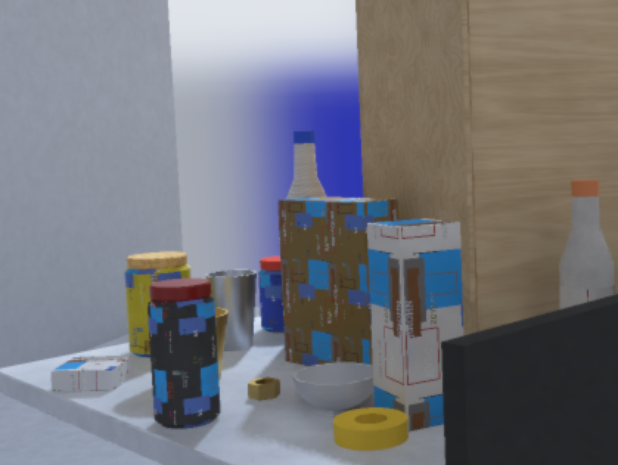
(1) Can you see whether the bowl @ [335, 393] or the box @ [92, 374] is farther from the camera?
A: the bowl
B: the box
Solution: B
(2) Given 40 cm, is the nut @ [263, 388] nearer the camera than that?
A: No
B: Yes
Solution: A
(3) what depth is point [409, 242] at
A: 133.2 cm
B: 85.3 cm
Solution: B
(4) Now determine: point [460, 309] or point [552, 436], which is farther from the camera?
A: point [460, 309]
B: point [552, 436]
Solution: A
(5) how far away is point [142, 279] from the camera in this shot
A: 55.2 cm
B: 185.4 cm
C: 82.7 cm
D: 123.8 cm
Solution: D
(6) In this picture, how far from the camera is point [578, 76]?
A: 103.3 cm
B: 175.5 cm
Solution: A
